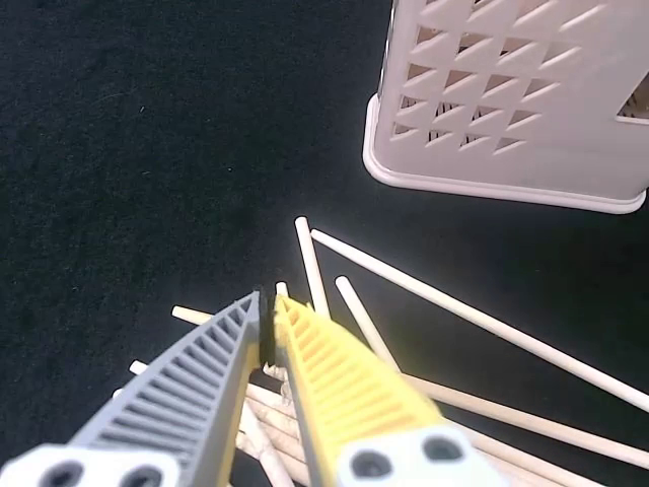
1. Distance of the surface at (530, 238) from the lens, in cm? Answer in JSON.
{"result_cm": 22.4}
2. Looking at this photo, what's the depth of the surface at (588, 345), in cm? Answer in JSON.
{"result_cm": 19.6}
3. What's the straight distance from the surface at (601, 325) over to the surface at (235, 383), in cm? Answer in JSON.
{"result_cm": 17.3}
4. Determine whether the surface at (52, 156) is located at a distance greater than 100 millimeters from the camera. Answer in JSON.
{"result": true}
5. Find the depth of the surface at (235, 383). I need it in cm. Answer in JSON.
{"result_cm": 10.2}
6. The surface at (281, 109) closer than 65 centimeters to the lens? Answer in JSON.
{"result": true}
